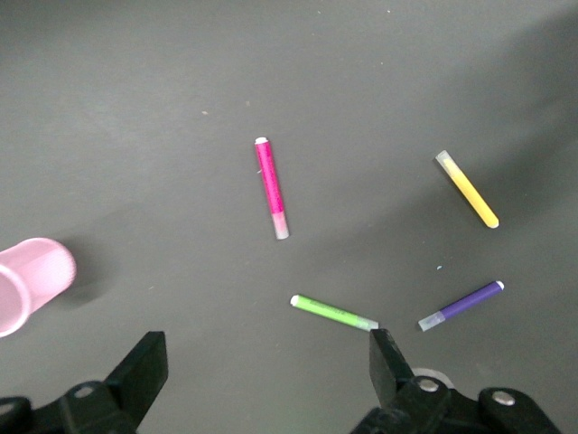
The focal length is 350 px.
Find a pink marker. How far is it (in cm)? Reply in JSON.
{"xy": [262, 144], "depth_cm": 44.1}
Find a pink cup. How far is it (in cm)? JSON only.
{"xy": [37, 267], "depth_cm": 40.5}
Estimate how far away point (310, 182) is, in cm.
46.4
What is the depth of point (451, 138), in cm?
46.1
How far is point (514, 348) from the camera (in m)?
0.54
